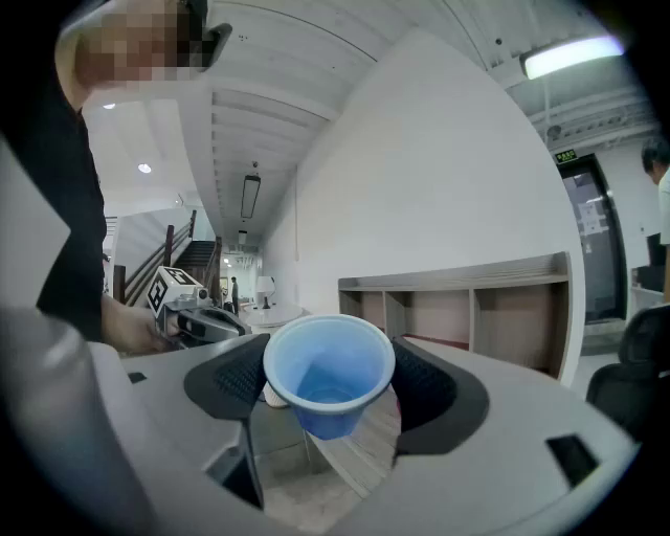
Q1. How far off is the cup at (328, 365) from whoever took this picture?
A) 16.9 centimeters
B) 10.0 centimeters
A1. B

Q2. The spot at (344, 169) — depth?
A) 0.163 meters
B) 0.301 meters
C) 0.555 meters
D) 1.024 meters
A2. D

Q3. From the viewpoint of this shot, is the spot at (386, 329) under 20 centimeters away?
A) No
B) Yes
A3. A

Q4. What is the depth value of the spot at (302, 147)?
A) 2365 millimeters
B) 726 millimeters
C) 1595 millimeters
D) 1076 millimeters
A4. C

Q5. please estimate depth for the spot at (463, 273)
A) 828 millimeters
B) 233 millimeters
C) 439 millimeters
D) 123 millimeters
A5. C

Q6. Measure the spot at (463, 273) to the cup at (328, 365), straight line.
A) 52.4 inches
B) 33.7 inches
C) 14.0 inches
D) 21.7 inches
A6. D

